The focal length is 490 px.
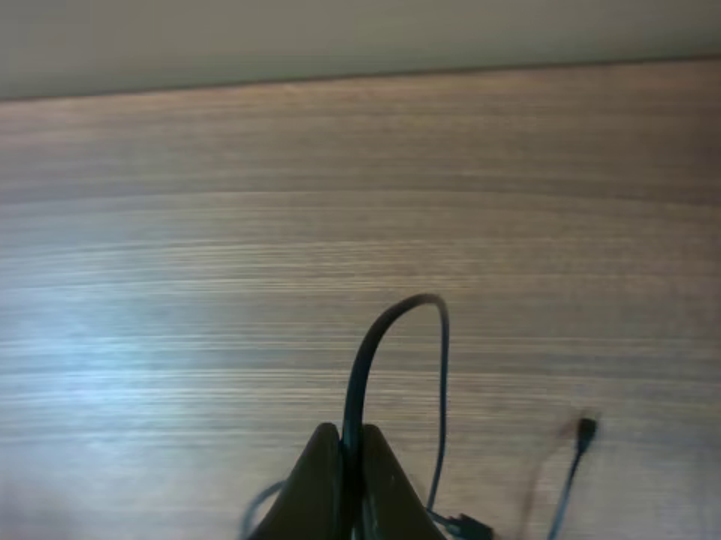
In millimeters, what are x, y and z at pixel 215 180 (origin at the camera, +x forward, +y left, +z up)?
(379, 114, 70)

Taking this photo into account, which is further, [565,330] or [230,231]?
[230,231]

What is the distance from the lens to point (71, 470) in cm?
32.4

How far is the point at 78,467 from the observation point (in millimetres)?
324

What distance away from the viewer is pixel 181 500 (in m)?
0.315

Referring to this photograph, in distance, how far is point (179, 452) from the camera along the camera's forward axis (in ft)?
1.061

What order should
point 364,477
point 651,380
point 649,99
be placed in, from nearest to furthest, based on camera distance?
point 364,477 → point 651,380 → point 649,99

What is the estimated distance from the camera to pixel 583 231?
13.74 inches

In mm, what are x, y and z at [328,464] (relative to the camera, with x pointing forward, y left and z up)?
(74, 5, -30)

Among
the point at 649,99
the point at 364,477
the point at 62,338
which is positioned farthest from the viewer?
the point at 649,99

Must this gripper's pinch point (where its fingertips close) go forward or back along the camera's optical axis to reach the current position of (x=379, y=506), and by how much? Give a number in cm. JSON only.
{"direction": "back", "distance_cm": 3.3}

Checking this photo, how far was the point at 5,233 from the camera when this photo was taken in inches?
14.87

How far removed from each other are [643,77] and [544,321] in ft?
0.704

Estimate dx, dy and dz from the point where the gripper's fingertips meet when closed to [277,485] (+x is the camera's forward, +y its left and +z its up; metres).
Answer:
(0.219, 0.052, -0.105)

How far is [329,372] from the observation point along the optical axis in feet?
1.089

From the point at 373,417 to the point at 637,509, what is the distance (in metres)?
0.169

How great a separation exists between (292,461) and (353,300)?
0.114 meters

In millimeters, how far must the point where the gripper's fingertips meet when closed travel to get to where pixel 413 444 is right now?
238

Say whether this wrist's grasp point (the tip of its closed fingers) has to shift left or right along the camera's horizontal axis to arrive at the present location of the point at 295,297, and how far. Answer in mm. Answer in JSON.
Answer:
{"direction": "left", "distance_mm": 45}

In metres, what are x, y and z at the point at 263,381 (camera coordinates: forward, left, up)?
(0.333, 0.067, -0.077)

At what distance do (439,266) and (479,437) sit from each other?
0.385ft

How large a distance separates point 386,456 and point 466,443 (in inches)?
10.22

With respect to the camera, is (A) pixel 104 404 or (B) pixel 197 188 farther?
(B) pixel 197 188

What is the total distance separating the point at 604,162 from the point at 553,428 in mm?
196

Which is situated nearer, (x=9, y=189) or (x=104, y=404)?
(x=104, y=404)

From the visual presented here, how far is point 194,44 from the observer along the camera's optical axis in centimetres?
37.0

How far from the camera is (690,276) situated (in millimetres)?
336
